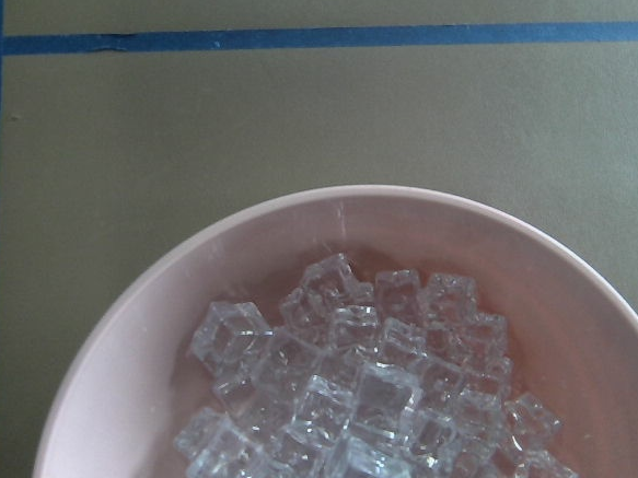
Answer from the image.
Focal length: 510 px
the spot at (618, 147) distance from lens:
26 cm.
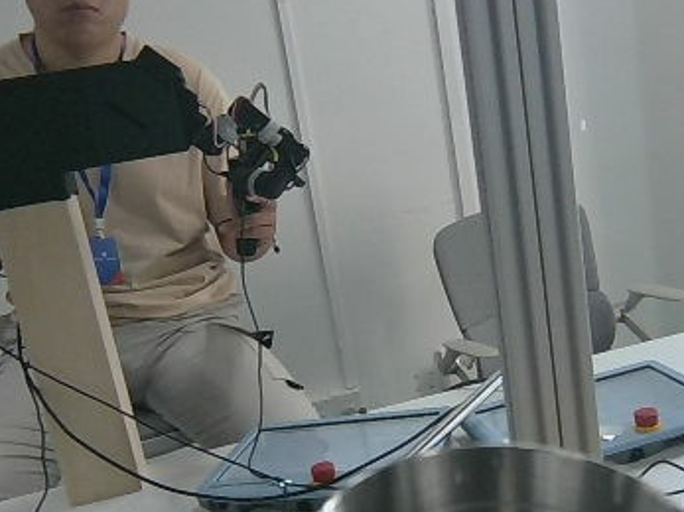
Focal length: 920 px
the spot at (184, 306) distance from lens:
167 cm.
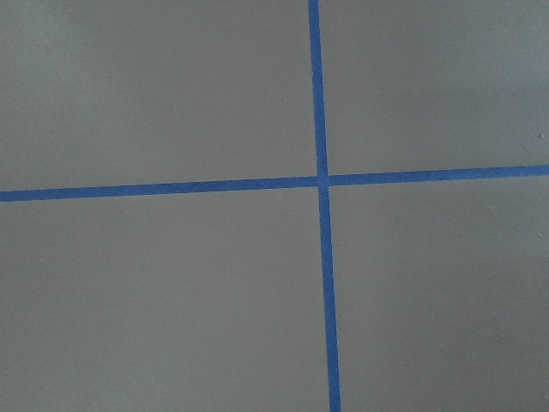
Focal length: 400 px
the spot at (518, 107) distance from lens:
37 cm.
